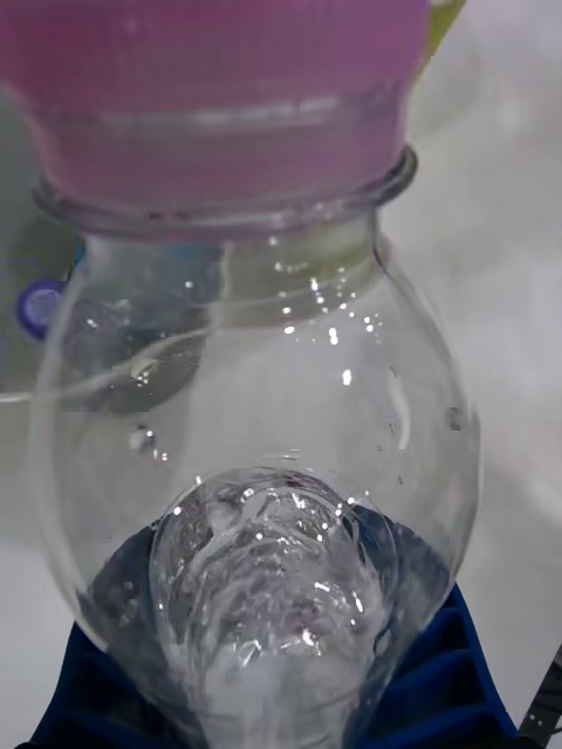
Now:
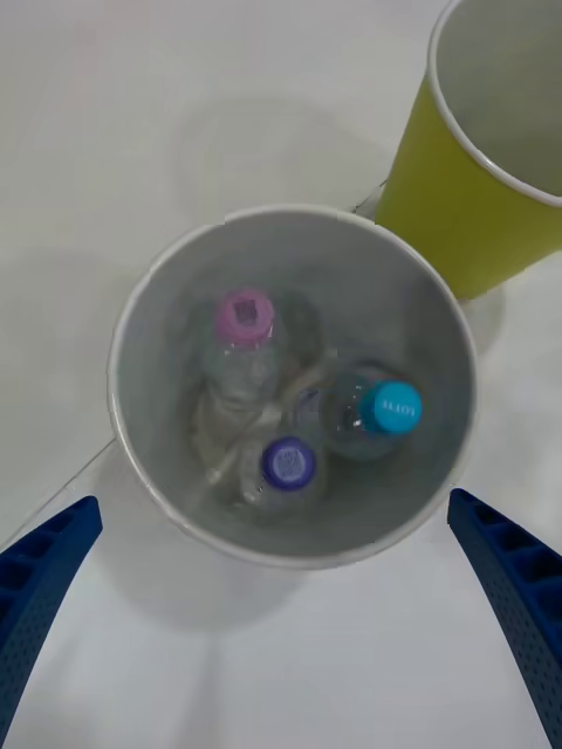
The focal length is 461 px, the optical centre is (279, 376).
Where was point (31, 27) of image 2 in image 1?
out of view
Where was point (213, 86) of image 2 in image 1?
out of view
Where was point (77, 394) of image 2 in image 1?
out of view
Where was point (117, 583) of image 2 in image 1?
out of view
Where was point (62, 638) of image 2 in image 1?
out of view
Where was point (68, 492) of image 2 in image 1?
out of view
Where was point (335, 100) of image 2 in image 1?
out of view
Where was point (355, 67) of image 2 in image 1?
out of view
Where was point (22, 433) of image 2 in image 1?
out of view
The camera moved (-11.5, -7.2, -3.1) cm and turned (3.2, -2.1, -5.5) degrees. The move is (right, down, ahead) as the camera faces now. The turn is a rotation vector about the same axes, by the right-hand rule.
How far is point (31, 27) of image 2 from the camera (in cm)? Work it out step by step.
Same point in image 1: out of view, so can't triangulate
Depth ≈ 58.5 cm
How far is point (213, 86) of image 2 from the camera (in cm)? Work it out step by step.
Same point in image 1: out of view, so can't triangulate
Depth ≈ 57.8 cm
